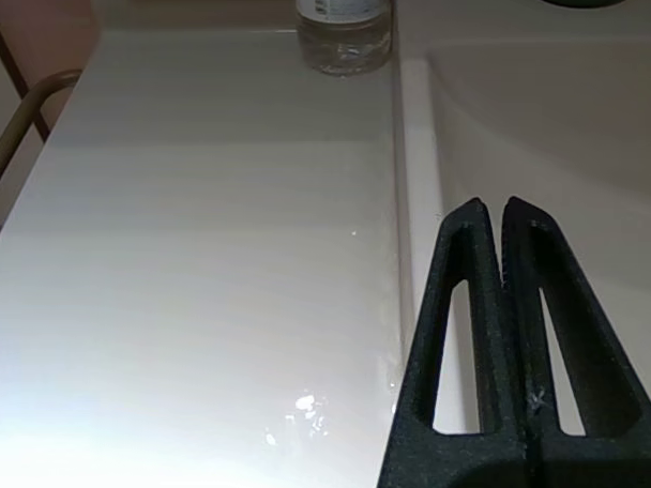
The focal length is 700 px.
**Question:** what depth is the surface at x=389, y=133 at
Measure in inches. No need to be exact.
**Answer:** 18 in

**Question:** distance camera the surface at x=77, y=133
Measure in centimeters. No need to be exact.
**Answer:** 48 cm

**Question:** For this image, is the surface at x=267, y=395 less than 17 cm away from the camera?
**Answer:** no

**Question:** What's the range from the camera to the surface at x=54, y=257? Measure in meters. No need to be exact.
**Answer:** 0.40 m

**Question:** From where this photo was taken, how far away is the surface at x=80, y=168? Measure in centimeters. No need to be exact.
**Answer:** 45 cm

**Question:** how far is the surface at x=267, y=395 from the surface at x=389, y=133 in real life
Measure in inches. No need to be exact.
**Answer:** 8 in

